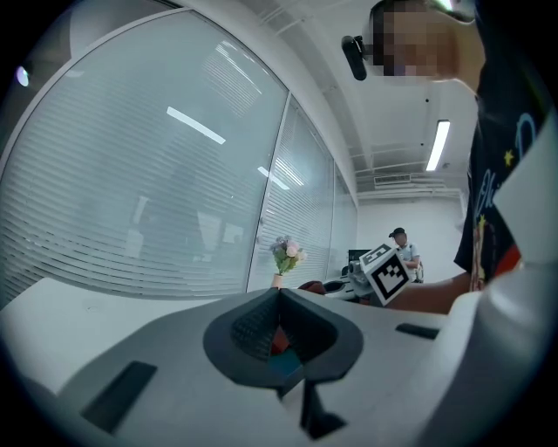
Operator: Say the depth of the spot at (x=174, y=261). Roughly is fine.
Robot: 15in
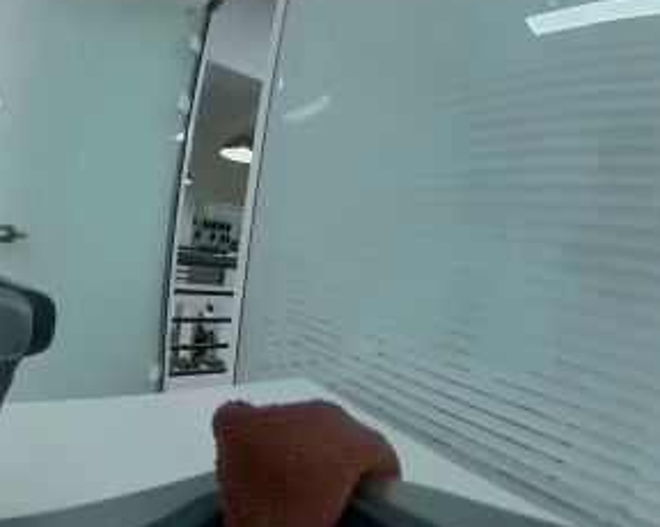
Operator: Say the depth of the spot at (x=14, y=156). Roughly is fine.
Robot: 44in
